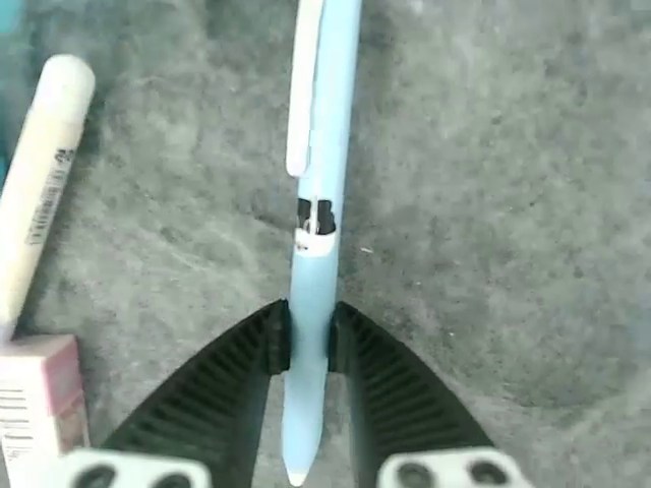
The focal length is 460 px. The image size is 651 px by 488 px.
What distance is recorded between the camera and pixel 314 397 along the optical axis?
0.126m

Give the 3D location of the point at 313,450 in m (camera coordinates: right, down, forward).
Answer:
(-0.006, 0.060, 0.134)

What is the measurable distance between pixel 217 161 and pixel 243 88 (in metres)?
0.020

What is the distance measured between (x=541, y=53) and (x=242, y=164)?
83 millimetres

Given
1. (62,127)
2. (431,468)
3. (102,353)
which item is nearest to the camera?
(431,468)

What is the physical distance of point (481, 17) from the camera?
0.117 meters

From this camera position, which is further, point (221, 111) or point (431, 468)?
point (221, 111)

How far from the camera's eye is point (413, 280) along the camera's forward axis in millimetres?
130

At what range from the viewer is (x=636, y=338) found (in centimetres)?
13.3

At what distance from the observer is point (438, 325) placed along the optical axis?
0.435ft

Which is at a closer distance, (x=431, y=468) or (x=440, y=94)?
(x=431, y=468)

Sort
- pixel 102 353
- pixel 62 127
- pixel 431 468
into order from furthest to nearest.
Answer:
pixel 102 353
pixel 62 127
pixel 431 468

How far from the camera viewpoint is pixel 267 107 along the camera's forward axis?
121 millimetres

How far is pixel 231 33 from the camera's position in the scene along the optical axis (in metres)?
0.117

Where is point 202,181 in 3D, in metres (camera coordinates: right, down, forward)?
(-0.036, -0.017, 0.124)

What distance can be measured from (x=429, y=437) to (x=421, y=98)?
83 mm

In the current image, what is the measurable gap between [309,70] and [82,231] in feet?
0.251

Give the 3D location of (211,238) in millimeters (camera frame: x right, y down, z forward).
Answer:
(-35, -2, 127)

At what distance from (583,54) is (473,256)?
59 mm

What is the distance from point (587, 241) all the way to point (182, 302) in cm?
11.5

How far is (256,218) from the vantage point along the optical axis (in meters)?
0.126

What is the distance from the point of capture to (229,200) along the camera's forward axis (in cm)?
12.5
